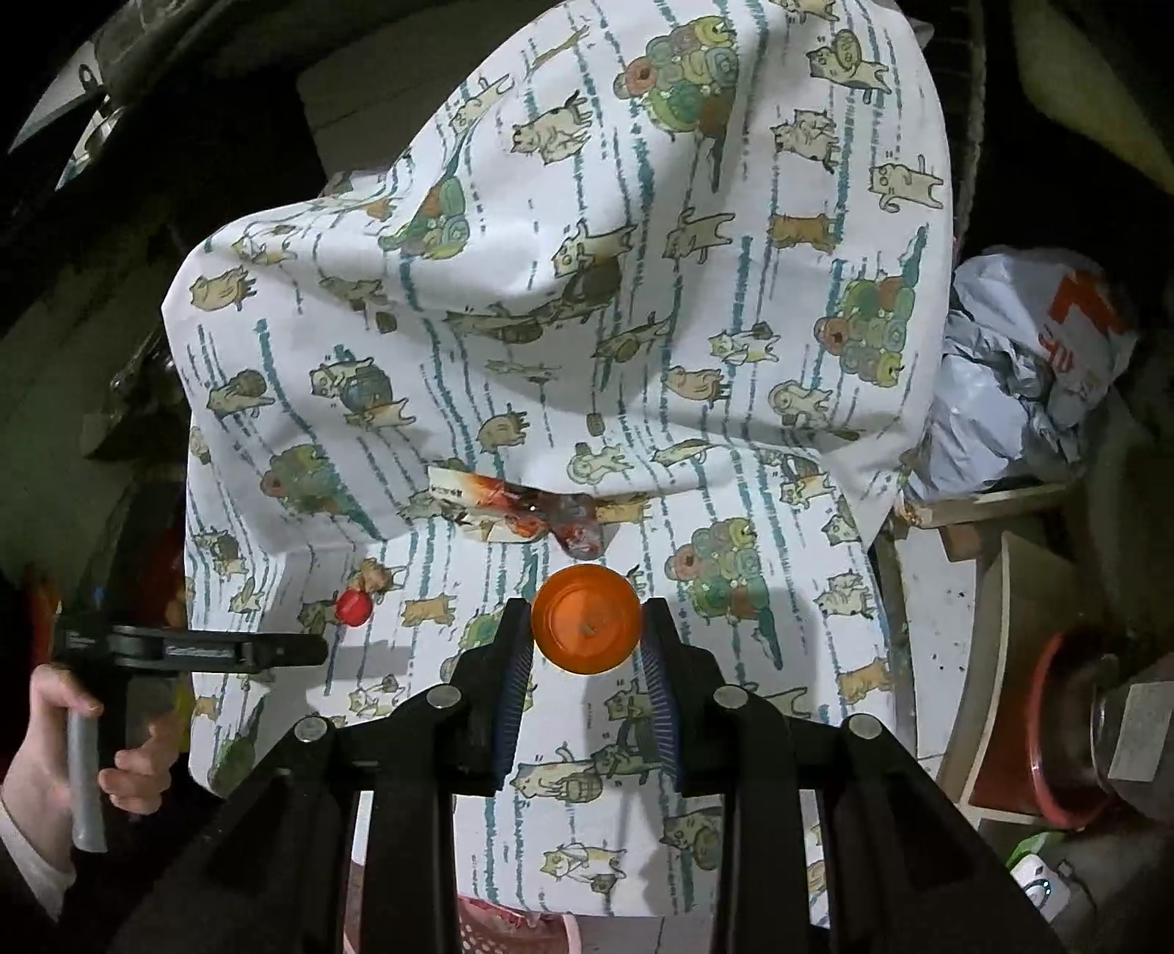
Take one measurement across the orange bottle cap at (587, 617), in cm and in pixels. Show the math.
Actual size ≈ 3.0 cm
Endpoints: (587, 563), (587, 675)
Size in pixels = 675 − 563 = 112 px
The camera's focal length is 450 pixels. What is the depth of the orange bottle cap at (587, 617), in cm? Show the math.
Depth = focal length × actual size / size in pixels = 450 × 3.0 / 112 = 12.1 cm
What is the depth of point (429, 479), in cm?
31.6
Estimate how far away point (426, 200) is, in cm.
19.5
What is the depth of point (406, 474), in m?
0.304
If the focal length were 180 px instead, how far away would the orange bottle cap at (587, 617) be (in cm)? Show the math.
Depth = focal length × actual size / size in pixels = 180 × 3.0 / 112 = 4.8 cm
